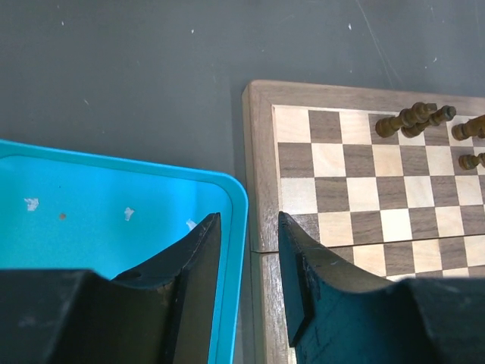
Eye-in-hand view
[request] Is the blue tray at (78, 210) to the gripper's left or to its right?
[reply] left
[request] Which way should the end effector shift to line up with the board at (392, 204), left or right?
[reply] right
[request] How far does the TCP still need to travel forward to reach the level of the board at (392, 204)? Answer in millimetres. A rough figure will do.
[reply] 75
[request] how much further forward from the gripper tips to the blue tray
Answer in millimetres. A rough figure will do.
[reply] 43
